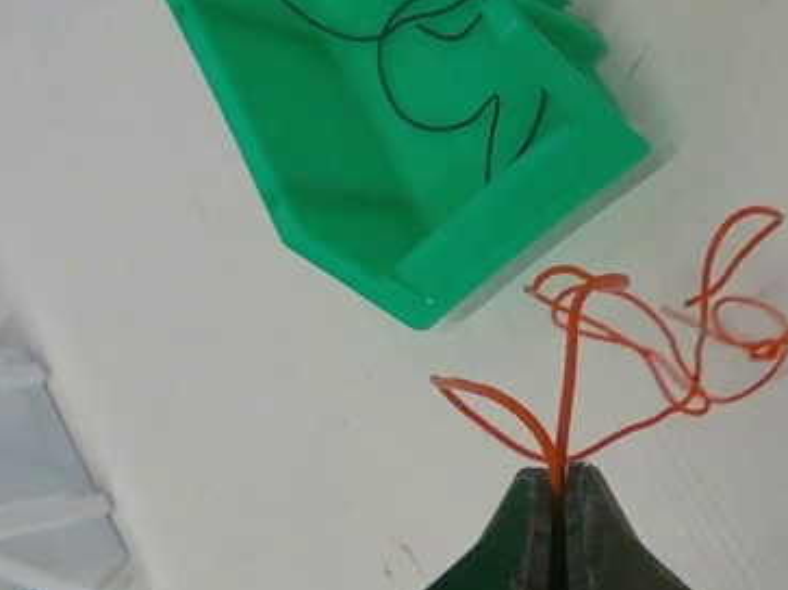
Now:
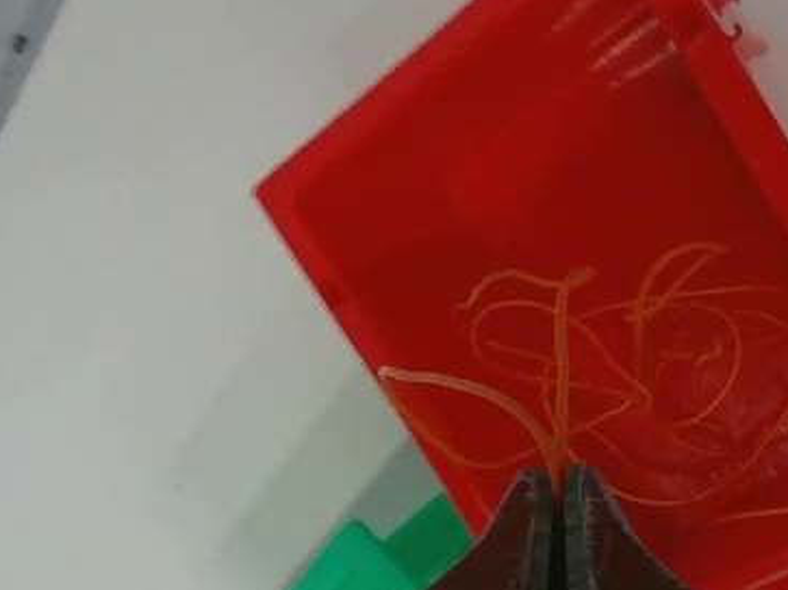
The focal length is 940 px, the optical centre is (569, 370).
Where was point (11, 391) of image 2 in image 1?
out of view
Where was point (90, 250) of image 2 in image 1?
out of view
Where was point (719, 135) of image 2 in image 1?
out of view
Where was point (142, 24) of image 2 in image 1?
out of view
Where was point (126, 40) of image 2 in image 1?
out of view
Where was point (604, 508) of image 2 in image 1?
on the gripper
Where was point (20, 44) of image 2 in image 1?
out of view
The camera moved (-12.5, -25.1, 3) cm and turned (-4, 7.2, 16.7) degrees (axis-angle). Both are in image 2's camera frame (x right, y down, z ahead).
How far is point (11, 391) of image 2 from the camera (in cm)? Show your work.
Match in image 1: out of view, so can't triangulate
Depth ~ 39.6 cm
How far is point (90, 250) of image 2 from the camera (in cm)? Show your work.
Match in image 1: out of view, so can't triangulate
Depth ~ 36.4 cm
